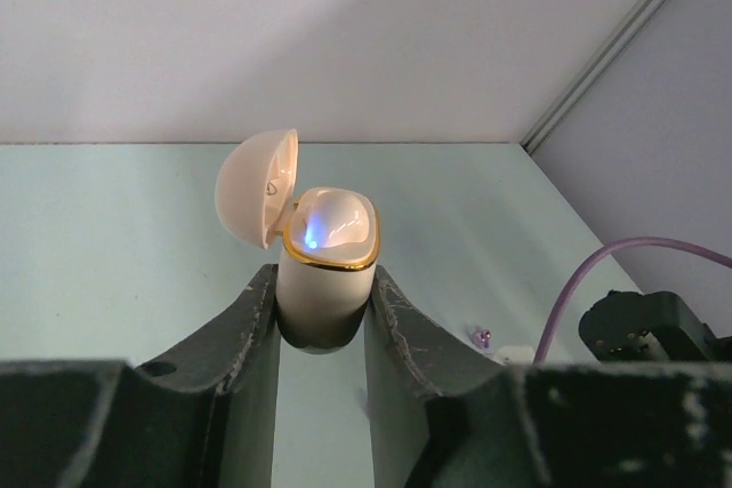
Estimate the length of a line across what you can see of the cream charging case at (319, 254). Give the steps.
True span ≈ 5.1 cm
Opposite edges: (255, 136), (358, 326)
Apparent span = √((358 - 255)² + (326 - 136)²) = 216 px
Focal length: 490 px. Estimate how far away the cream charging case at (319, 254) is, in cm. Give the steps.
Depth = focal length · true span / apparent span = 490 · 5.1 / 216 = 11.6 cm
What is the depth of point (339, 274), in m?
0.106
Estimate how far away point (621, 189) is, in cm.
91.1
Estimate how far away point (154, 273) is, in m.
0.522
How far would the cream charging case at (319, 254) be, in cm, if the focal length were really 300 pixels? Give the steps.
Depth = focal length · true span / apparent span = 300 · 5.1 / 216 = 7.1 cm
